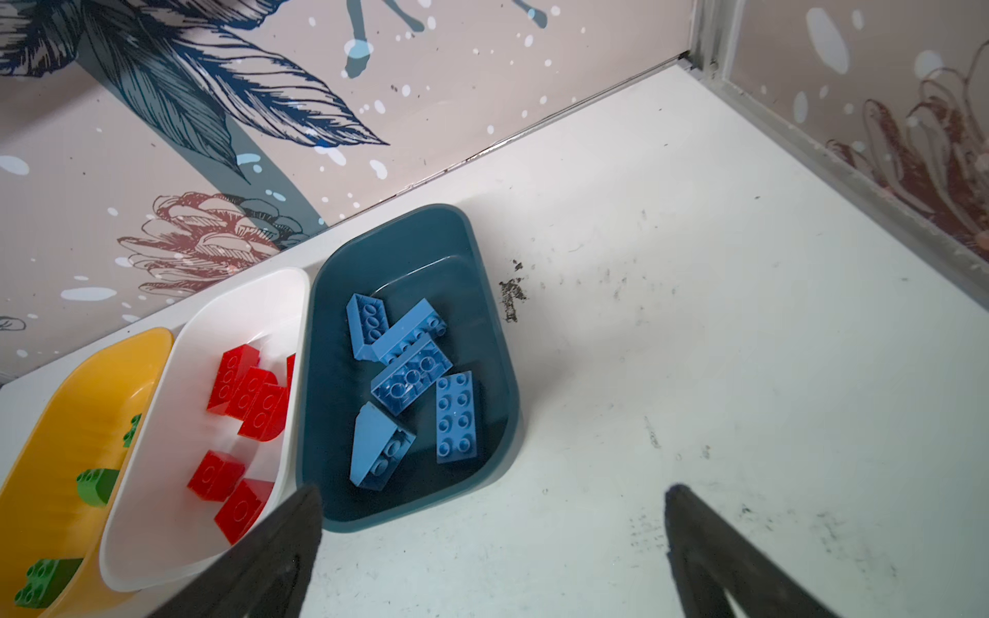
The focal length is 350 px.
the light blue studded plastic brick at (420, 365) width estimate: 3.7 cm.
approx. length of the light blue studded plastic brick at (420, 365): 6.4 cm.
farther from viewpoint the light blue studded plastic brick at (420, 365) vs the dark teal plastic tub at (413, 260): The dark teal plastic tub.
distance from camera to the white rounded plastic tub at (163, 537): 28.8 cm.
